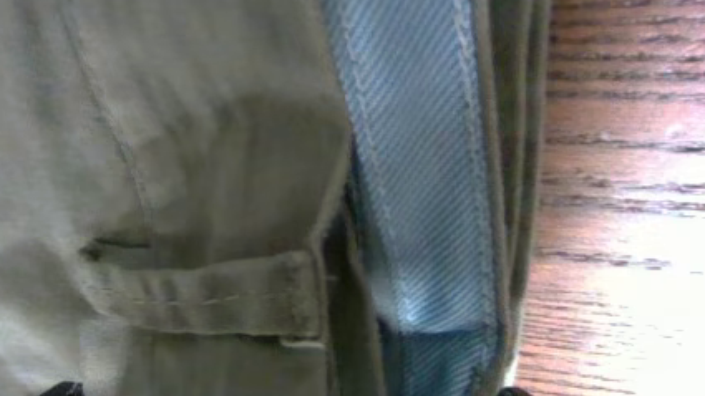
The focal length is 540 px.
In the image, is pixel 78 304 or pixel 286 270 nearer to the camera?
pixel 286 270

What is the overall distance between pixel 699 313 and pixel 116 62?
0.104 meters

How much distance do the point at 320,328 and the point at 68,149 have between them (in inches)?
2.13

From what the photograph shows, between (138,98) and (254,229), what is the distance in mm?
28

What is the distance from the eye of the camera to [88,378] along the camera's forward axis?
107 mm

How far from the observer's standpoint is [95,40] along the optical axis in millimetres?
81

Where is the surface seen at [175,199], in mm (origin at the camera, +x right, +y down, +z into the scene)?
(-31, 0, 90)

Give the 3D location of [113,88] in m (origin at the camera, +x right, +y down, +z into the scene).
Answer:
(-0.039, -0.018, 0.084)

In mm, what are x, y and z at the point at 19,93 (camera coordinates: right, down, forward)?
(-58, -18, 87)

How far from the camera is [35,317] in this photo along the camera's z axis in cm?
10.7

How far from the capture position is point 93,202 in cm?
9.4

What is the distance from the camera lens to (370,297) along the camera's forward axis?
8.9 cm

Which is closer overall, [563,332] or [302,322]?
[302,322]

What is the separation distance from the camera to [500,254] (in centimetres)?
8.6

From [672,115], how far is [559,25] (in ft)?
0.068

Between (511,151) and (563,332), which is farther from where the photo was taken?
(563,332)

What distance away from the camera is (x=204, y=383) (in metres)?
0.088

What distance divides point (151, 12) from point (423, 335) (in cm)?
6.8

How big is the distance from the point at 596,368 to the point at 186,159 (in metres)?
0.085

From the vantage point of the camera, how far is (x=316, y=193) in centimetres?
8.1

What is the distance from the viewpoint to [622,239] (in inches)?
3.65
